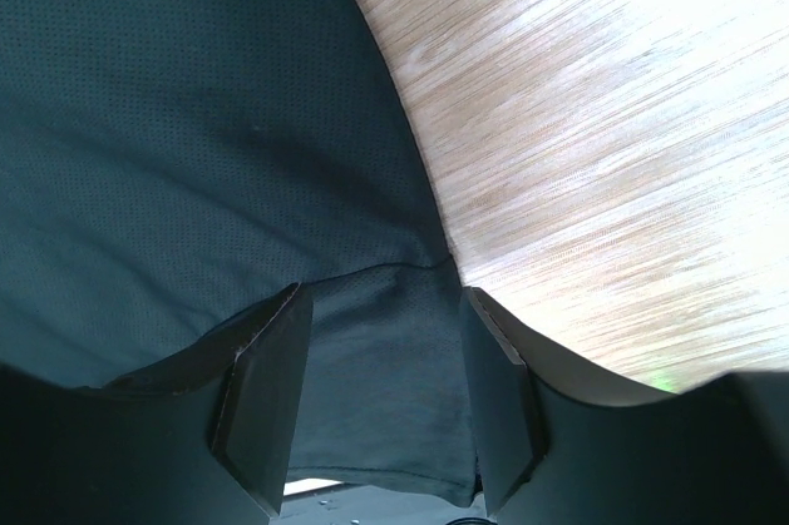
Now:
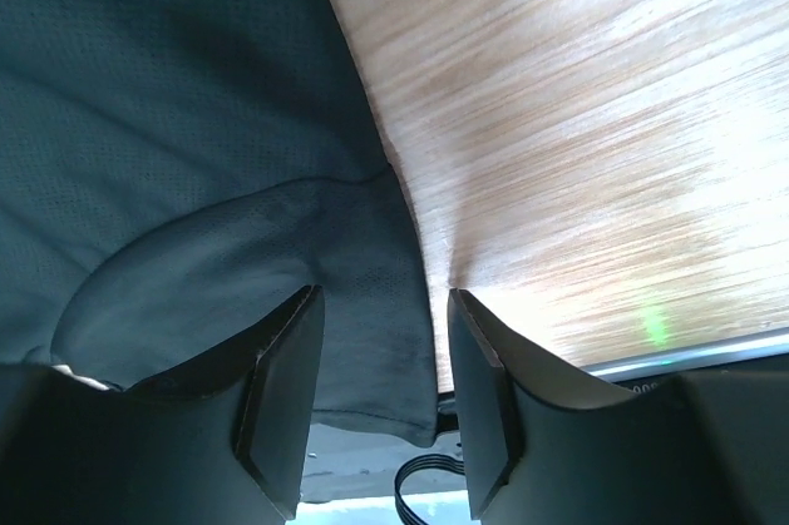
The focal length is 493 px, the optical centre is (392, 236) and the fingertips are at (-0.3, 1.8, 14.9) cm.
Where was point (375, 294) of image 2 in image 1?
[431, 359]
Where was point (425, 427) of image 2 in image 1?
[465, 486]
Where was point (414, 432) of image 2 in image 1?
[454, 491]
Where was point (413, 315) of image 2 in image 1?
[458, 377]
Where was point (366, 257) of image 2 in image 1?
[429, 327]
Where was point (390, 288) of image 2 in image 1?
[444, 354]
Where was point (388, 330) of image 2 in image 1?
[438, 391]
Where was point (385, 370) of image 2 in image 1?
[432, 429]
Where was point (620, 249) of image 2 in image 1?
[621, 322]
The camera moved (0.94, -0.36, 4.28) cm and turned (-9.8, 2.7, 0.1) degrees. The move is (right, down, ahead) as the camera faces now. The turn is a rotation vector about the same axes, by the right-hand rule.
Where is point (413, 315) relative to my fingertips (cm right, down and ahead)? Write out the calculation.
Match in image 1: (458, 377)
Lens distortion: small
With the camera's turn undone = (458, 377) rotated by (9.8, -2.7, -0.1) degrees = (433, 289)
Shift in y = 289 − 315 = -26 px
Pixels from centre = 289 − 236 = 53 px
Depth = (focal length × move down − pixels from centre × move ahead) ÷ shift = (493 × (-0.36) − 53 × 4.28) ÷ (-26) = (-177.48 − 226.84) ÷ (-26) = -404.32 ÷ (-26) = 15.6 cm
Right of the camera = (x − centre x) × depth ÷ focal length = (413 − 392) × 15.6 ÷ 493 = 0.7 cm
Down from the camera = (y − centre y) × depth ÷ focal length = (315 − 236) × 15.6 ÷ 493 = 2.5 cm
Offset = (right, down, depth) − fingertips = (0.7, 2.5, 15.6) − (-0.3, 1.8, 14.9) = (1.0, 0.7, 0.7) cm
Between the fingers? yes
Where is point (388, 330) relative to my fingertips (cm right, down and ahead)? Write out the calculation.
Match in image 1: (438, 391)
Lens distortion: small
With the camera's turn undone = (438, 391) rotated by (9.8, -2.7, -0.1) degrees = (414, 302)
Shift in y = 302 − 330 = -28 px
Pixels from centre = 302 − 236 = 66 px
Depth = (focal length × move down − pixels from centre × move ahead) ÷ shift = (493 × (-0.36) − 66 × 4.28) ÷ (-28) = (-177.48 − 282.48) ÷ (-28) = -459.96 ÷ (-28) = 16.4 cm
Right of the camera = (x − centre x) × depth ÷ focal length = (388 − 392) × 16.4 ÷ 493 = -0.1 cm
Down from the camera = (y − centre y) × depth ÷ focal length = (330 − 236) × 16.4 ÷ 493 = 3.1 cm
Offset = (right, down, depth) − fingertips = (-0.1, 3.1, 16.4) − (-0.3, 1.8, 14.9) = (0.2, 1.3, 1.5) cm
Between the fingers? no
